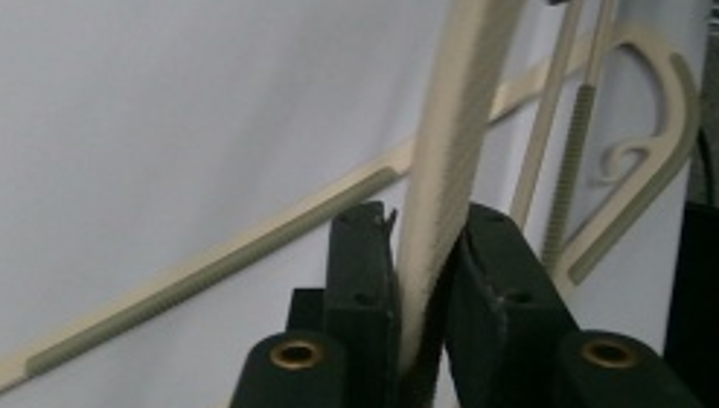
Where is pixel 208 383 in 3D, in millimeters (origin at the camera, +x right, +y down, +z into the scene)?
(-51, 60, 209)

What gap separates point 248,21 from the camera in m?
0.30

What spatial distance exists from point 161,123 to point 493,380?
0.23 metres

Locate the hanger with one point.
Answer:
[432, 231]

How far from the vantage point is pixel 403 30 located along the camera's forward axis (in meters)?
0.29

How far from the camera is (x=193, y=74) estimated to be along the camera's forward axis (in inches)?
11.24

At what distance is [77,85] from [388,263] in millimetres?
244

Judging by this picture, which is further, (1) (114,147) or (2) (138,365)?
(1) (114,147)

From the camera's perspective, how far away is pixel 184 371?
212mm

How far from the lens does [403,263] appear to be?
9.1 centimetres

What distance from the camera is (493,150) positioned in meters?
0.26

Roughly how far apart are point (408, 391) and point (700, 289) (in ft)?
1.09

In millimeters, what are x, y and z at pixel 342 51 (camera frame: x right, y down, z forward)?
(-8, -69, 289)

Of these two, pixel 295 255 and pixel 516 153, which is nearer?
pixel 295 255

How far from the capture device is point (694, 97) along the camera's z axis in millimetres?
261

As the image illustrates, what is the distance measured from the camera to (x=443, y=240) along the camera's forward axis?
9.2 cm

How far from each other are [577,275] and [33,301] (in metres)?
0.20

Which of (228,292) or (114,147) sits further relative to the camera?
(114,147)
